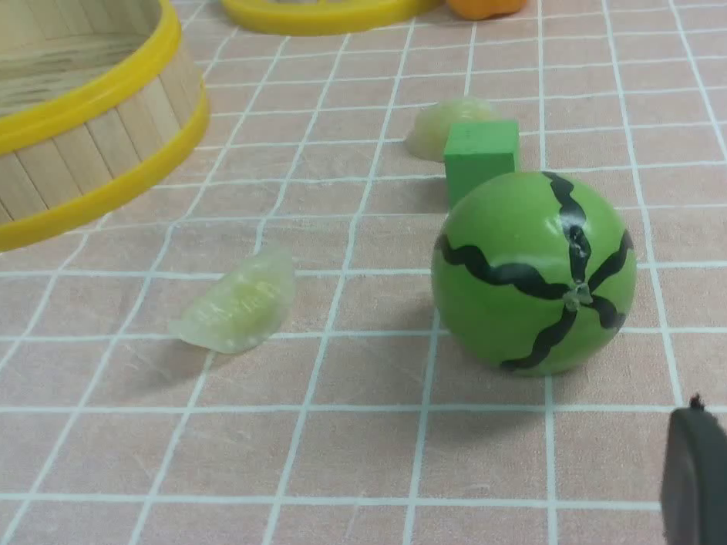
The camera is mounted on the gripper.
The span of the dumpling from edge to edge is 3 cm.
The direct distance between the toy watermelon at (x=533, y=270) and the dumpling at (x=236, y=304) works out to 14 cm.
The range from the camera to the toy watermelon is 23 cm.
